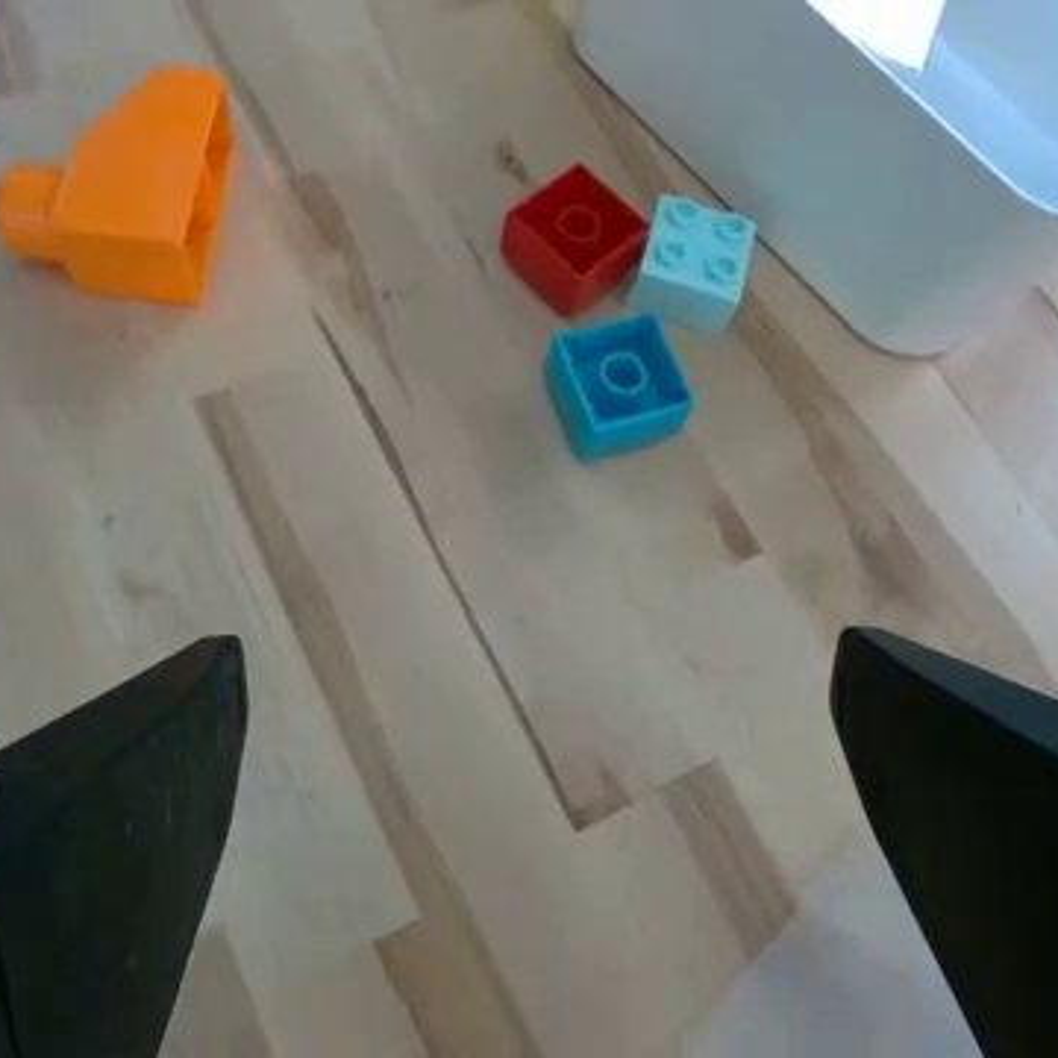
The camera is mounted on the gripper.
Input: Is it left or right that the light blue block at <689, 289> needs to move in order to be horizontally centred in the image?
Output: left
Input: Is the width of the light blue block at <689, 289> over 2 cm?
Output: yes
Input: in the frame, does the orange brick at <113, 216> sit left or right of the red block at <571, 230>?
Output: left
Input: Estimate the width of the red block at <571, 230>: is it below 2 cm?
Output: no
